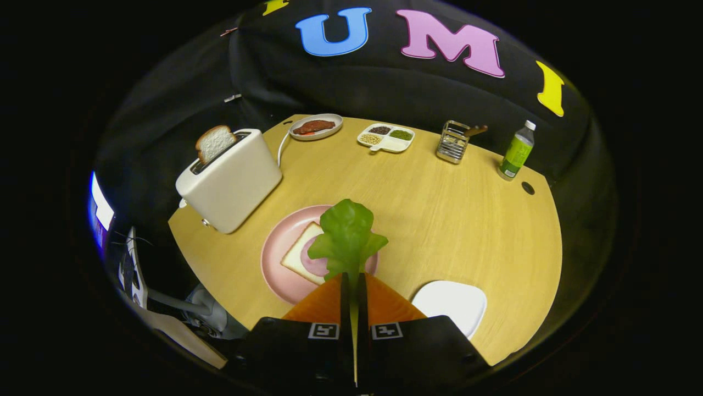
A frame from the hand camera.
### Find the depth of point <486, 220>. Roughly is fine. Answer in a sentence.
Point <486, 220> sits about 31 cm away.

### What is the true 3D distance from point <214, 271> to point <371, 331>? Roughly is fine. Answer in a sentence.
It comes to 41 cm.

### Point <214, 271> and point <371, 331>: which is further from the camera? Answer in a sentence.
Point <214, 271> is further away.

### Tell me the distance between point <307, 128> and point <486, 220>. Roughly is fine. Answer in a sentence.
They're about 63 cm apart.

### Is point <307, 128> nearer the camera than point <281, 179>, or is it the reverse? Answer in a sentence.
Point <281, 179> sits closer.

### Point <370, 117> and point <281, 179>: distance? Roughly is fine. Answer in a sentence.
My estimate is 47 cm.

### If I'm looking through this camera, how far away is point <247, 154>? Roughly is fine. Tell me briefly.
Depth: 30 cm.

